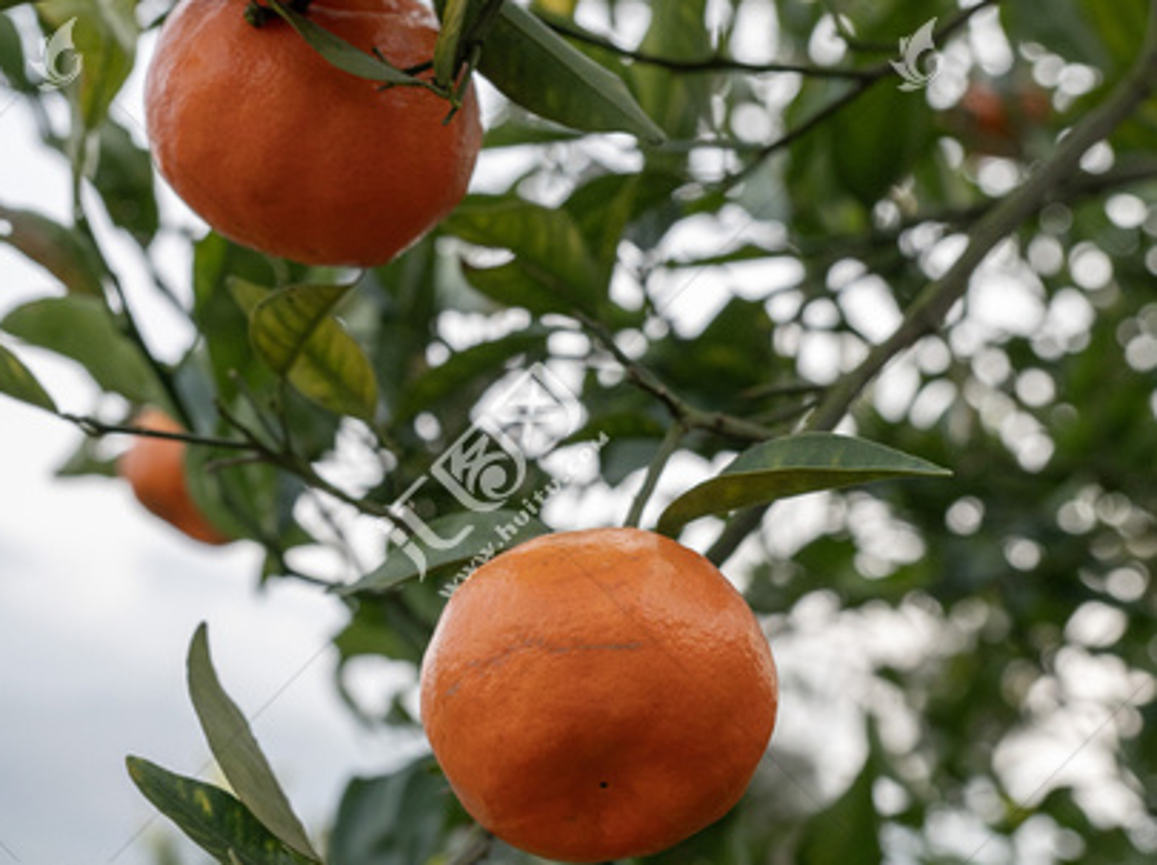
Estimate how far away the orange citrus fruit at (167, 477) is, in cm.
79.0
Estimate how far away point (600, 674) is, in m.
0.41
